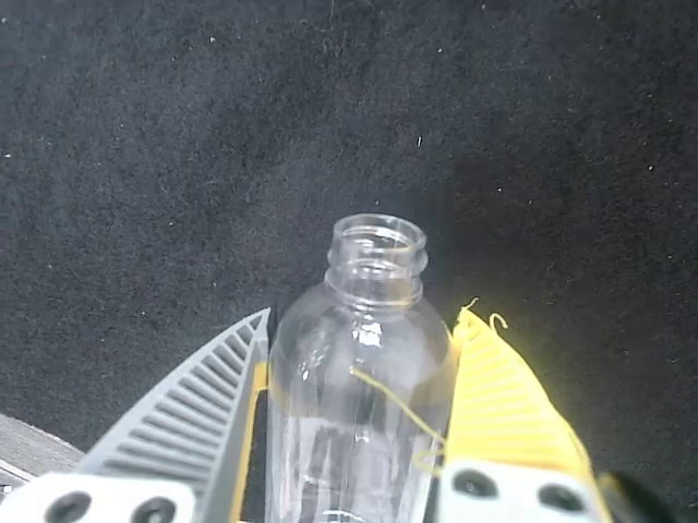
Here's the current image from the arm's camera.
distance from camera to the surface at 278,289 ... 18.2 cm
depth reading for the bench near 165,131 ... 16.5 cm
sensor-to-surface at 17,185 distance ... 17.5 cm
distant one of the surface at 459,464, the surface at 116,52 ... the surface at 116,52
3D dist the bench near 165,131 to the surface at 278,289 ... 6.7 cm
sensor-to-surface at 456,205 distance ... 16.9 cm
